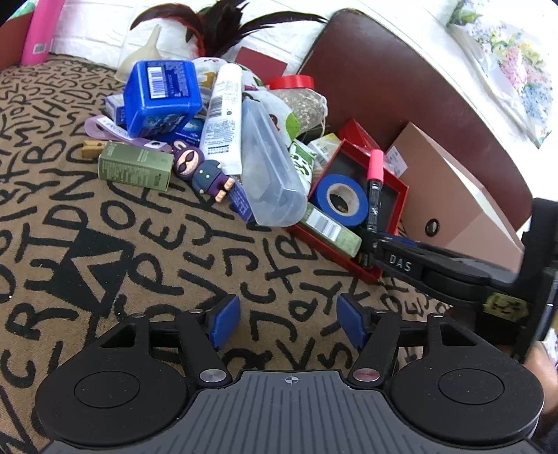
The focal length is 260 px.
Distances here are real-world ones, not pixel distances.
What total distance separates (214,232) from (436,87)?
1.551 ft

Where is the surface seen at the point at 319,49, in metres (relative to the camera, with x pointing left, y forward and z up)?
(-0.049, 0.342, 0.305)

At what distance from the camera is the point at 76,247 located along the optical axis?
0.403ft

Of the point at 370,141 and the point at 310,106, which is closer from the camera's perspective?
the point at 310,106

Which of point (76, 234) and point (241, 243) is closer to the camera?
point (76, 234)

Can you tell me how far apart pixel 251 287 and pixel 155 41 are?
0.392 m

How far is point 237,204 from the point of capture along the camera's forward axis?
0.222 metres

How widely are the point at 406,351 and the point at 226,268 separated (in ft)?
0.558

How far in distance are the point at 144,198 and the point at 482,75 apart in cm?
62.1

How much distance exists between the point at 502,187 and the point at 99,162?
0.827 metres

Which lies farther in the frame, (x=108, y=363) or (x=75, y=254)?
(x=75, y=254)

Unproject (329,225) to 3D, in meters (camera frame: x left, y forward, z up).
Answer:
(-0.036, 0.230, 0.010)

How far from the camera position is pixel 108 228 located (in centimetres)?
14.4

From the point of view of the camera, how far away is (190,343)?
0.075 m

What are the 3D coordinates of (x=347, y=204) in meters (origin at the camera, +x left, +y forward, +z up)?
(-0.059, 0.258, 0.033)

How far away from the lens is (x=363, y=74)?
370mm

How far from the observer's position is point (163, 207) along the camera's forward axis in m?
0.182

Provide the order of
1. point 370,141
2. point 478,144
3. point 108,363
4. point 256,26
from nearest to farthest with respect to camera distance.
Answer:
point 108,363, point 256,26, point 370,141, point 478,144

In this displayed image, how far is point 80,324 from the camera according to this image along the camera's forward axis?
9.9 centimetres

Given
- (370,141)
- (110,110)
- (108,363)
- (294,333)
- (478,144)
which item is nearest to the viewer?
(108,363)

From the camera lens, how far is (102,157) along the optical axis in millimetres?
152

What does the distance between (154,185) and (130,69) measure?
26.3 cm

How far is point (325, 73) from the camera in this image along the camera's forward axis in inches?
14.67
